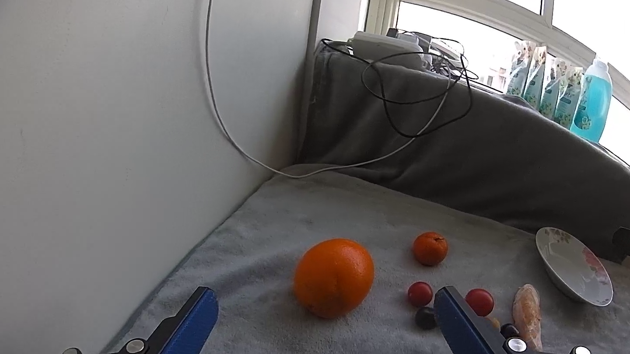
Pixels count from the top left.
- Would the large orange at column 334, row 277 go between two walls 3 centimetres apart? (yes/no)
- No.
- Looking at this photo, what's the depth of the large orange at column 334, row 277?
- About 20.2 centimetres.
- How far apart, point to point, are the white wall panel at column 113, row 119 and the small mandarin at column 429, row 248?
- About 32.0 centimetres.
